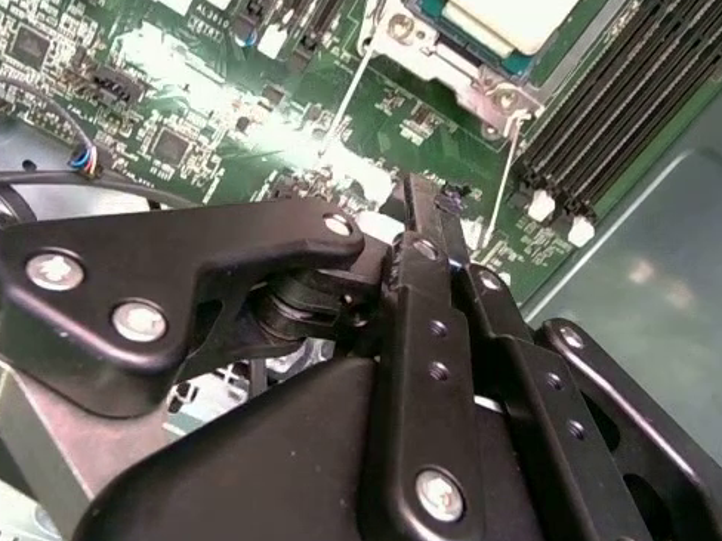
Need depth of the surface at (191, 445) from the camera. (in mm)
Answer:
65 mm
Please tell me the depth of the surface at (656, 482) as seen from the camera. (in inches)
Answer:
4 in
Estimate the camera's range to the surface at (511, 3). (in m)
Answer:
0.19 m
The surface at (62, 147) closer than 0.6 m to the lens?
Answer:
yes
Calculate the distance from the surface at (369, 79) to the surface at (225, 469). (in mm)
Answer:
176 mm
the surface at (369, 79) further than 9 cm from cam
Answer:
yes
